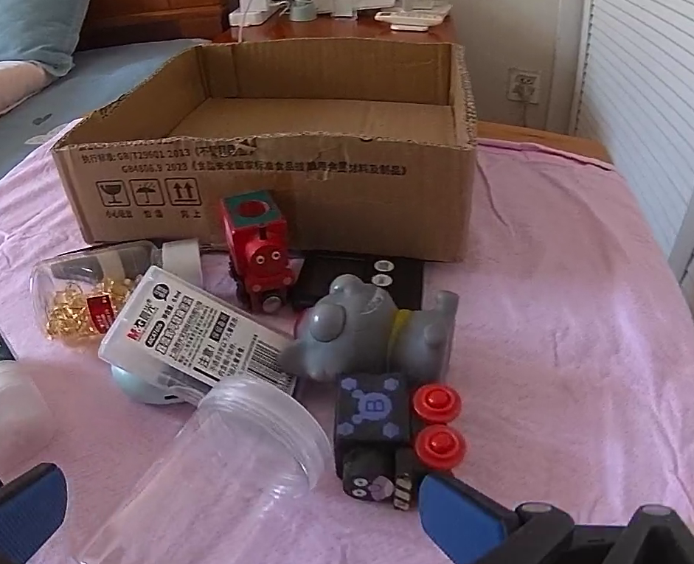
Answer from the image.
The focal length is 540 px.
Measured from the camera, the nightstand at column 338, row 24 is 108.1 centimetres away.
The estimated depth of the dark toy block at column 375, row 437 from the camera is 20.0 centimetres.
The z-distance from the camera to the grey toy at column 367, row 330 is 23.1 centimetres.
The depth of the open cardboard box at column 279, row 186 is 30.2 centimetres.
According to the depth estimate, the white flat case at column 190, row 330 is 23.2 centimetres from the camera.
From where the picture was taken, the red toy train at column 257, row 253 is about 27.0 centimetres away.
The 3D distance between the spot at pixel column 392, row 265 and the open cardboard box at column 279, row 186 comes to 7.8 centimetres.
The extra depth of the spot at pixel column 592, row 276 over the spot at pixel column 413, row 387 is 9.8 centimetres.
